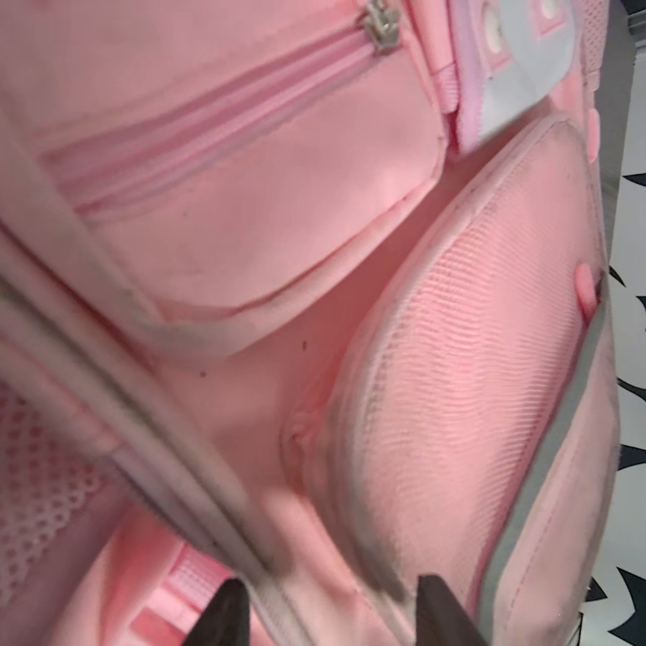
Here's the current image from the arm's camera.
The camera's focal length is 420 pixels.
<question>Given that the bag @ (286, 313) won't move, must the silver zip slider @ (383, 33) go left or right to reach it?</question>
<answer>Left</answer>
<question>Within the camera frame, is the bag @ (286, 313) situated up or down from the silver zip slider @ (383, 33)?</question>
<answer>Down</answer>
